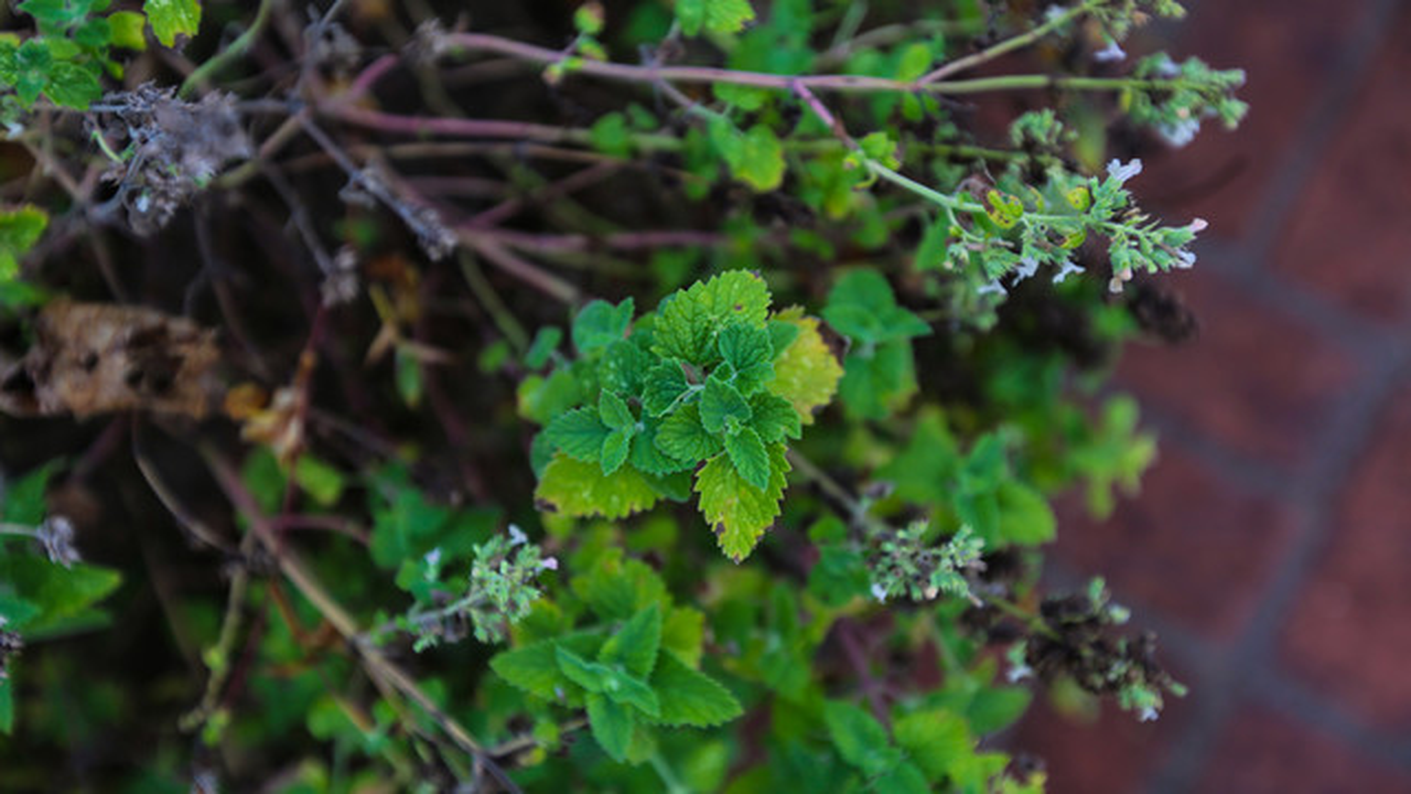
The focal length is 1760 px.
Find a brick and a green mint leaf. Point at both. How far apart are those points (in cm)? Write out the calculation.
Brick: pixel (1182, 548), depth ≈ 80.8 cm
Green mint leaf: pixel (741, 501), depth ≈ 41.8 cm
Difference in the image plane ≈ 21.5 cm
Depth difference = 80.8 - 41.8 = 39.0 cm
Straight-line distance = √(difference in the image plane² + depth difference²) = √(21.5² + 39.0²) = 44.5 cm
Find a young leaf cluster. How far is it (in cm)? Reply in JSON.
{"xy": [682, 406], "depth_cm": 42.3}
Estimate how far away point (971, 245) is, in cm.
42.1
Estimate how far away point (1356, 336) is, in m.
0.804
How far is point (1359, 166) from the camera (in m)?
0.797
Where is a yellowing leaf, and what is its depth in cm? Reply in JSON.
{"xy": [805, 367], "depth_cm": 45.9}
